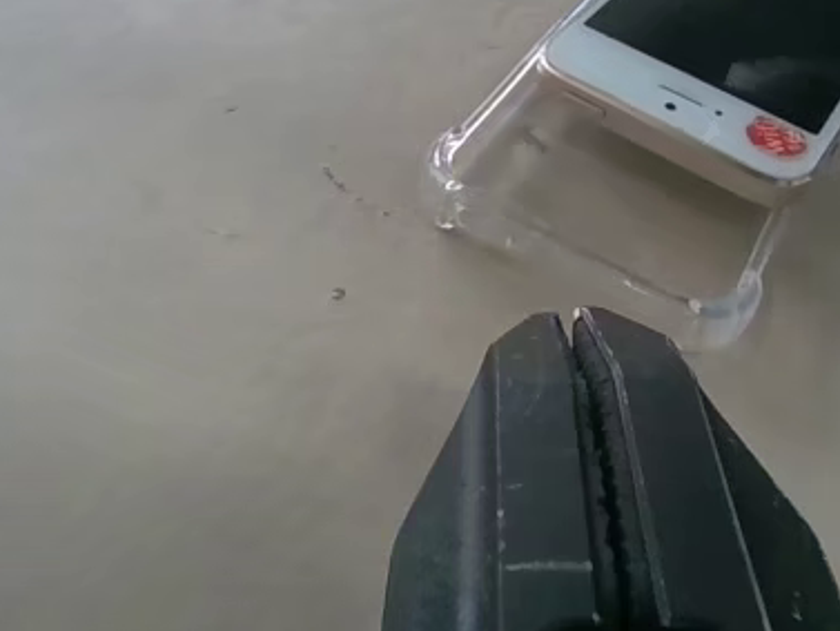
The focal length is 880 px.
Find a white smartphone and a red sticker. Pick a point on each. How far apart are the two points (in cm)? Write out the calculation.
White smartphone: at (734, 54), depth ~ 17.5 cm
Red sticker: at (767, 132), depth ~ 16.2 cm
Difference across the image ~ 1.8 cm
Depth difference = 17.5 - 16.2 = 1.3 cm
Distance = sqrt(difference across the image**2 + depth difference**2) = sqrt(1.8**2 + 1.3**2) = 2.2 cm
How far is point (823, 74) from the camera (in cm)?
17.4
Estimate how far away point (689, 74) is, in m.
0.170
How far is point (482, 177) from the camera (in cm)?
16.4
